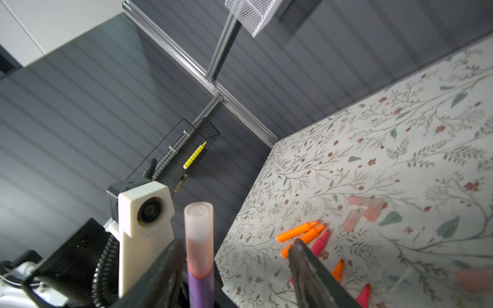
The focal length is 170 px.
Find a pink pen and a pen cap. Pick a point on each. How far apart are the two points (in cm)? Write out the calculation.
Pink pen: at (319, 245), depth ≈ 32.4 cm
Pen cap: at (202, 229), depth ≈ 8.5 cm
Difference in the image plane ≈ 21.5 cm
Depth difference = 32.4 - 8.5 = 23.9 cm
Total distance = √(difference in the image plane² + depth difference²) = √(21.5² + 23.9²) = 32.1 cm
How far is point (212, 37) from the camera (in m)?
0.691
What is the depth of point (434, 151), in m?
0.274
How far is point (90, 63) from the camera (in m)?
0.689
